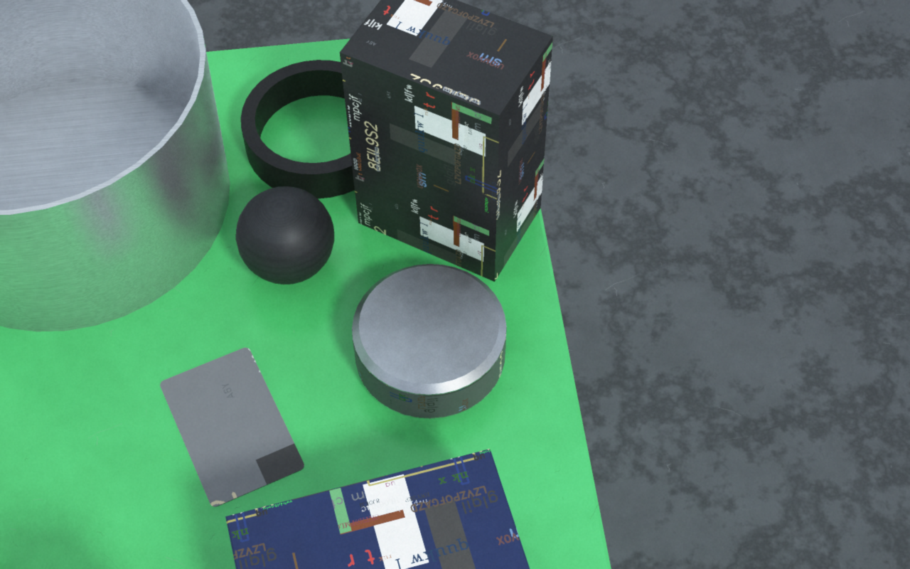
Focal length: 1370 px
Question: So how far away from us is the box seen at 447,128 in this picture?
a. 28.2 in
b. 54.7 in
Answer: a

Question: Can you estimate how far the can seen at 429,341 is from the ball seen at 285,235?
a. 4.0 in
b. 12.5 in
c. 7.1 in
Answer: a

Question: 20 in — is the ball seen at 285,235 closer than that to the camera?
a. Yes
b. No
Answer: b

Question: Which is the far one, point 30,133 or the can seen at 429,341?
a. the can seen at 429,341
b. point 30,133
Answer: b

